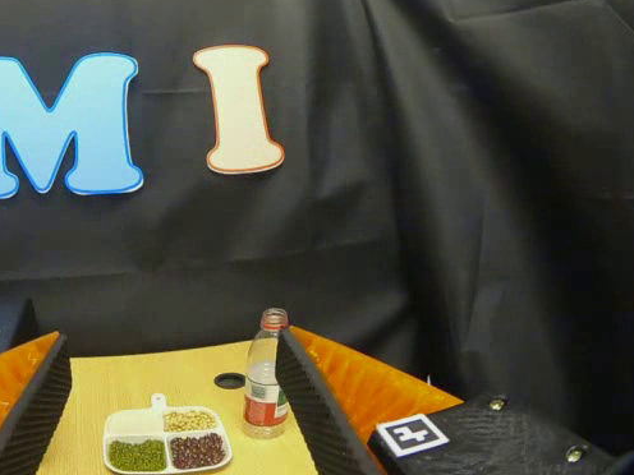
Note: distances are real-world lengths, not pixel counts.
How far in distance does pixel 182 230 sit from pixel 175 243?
0.029 metres

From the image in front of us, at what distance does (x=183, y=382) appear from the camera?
59.6 cm

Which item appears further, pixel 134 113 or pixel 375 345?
pixel 375 345

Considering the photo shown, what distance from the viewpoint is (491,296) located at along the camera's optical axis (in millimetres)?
761

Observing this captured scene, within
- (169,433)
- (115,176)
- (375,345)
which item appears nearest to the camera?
(169,433)

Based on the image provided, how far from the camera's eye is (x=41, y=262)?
1.959ft

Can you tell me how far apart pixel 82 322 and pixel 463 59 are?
922mm

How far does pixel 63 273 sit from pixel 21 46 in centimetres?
48.7

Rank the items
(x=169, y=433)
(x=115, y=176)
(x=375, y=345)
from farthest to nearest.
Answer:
(x=375, y=345)
(x=115, y=176)
(x=169, y=433)

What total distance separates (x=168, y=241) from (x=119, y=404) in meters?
0.342

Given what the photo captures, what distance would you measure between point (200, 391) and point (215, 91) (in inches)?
23.85

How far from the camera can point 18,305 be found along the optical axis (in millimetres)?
419

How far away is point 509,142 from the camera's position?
703mm

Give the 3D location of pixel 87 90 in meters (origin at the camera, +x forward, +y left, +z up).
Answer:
(0.592, 0.392, 0.292)

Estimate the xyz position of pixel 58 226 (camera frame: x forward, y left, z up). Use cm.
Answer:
(60.5, 43.8, 0.8)

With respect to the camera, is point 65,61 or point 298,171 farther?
point 298,171

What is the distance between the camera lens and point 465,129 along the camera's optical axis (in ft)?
2.516

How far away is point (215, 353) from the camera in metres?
0.712

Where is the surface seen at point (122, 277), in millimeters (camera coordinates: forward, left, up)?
(674, 339, -91)

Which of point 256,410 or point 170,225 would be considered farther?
point 170,225

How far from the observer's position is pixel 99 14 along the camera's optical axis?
1.897 feet

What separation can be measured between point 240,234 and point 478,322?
52.4 cm

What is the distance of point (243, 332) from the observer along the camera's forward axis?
799 millimetres
